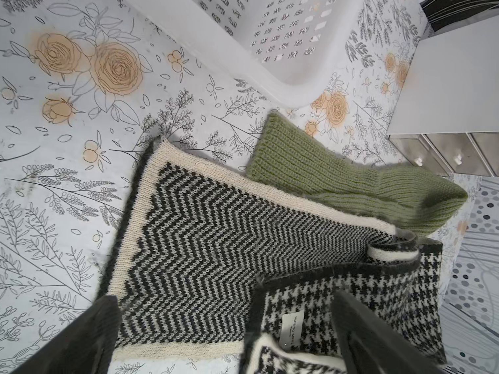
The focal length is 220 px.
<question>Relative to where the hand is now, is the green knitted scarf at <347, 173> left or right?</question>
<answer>right</answer>
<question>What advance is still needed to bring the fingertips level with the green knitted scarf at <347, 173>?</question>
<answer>9.3 in</answer>
